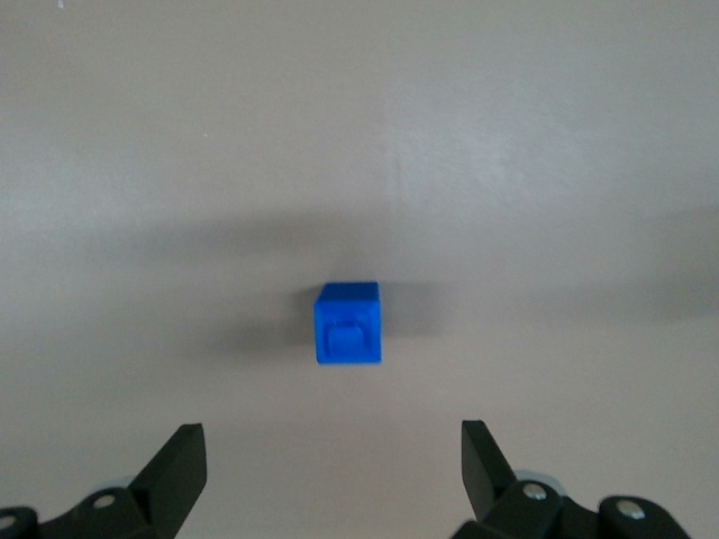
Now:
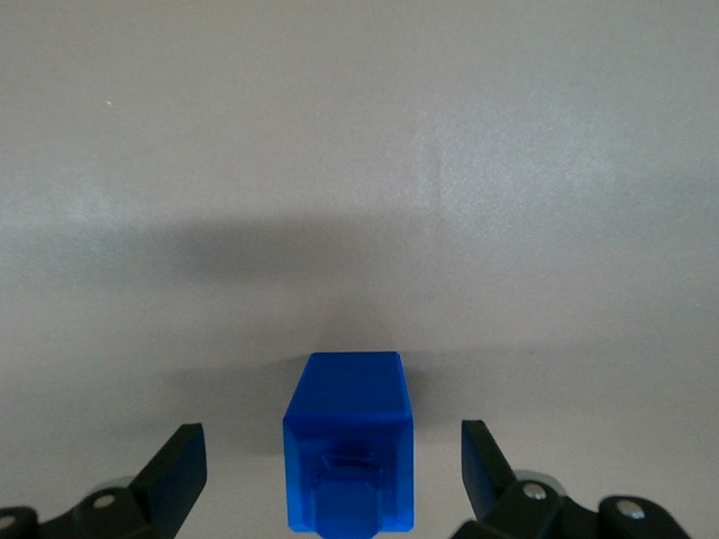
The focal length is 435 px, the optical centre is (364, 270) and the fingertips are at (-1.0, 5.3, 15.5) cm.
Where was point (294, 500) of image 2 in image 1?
[320, 342]
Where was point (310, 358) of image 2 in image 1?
[325, 286]
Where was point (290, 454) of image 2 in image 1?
[316, 322]
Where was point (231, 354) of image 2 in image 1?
[274, 284]
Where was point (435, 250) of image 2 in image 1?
[398, 221]
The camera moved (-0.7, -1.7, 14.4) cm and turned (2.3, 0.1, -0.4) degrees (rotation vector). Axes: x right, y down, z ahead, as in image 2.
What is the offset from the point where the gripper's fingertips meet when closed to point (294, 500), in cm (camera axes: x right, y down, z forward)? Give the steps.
Match in image 1: (320, 342)
Lens distortion: small
Corrected for the turn = (320, 342) rotated by (-2.3, -0.1, 0.4) degrees = (318, 360)
Parallax in y = 360 - 500 = -140 px
Pixels from centre = 360 - 270 = 90 px
Depth = (focal length × move down - pixels from centre × move ahead) / parallax = (435 × (-1.7) - 90 × 14.4) / (-140) = (-739.5 - 1296) / (-140) = -2035.5 / (-140) = 14.5 cm
Right of the camera = (x - centre x) × depth / focal length = (294 - 364) × 14.5 / 435 = -2.3 cm
Down from the camera = (y - centre y) × depth / focal length = (500 - 270) × 14.5 / 435 = 7.7 cm
Offset = (right, down, depth) - fingertips = (-2.3, 7.7, 14.5) - (-1.0, 5.3, 15.5) = (-1.3, 2.4, -1.0) cm
Between the fingers? no
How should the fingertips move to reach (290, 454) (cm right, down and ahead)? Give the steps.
Match in image 1: (316, 322)
Lens distortion: small
Corrected for the turn = (316, 322) rotated by (-2.3, -0.1, 0.4) degrees = (315, 339)
Parallax in y = 339 - 454 = -115 px
Pixels from centre = 339 - 270 = 69 px
Depth = (focal length × move down - pixels from centre × move ahead) / parallax = (435 × (-1.7) - 69 × 14.4) / (-115) = (-739.5 - 993.6) / (-115) = -1733.1 / (-115) = 15.1 cm
Right of the camera = (x - centre x) × depth / focal length = (290 - 364) × 15.1 / 435 = -2.6 cm
Down from the camera = (y - centre y) × depth / focal length = (454 - 270) × 15.1 / 435 = 6.4 cm
Offset = (right, down, depth) - fingertips = (-2.6, 6.4, 15.1) - (-1.0, 5.3, 15.5) = (-1.6, 1.1, -0.4) cm
Between the fingers? yes
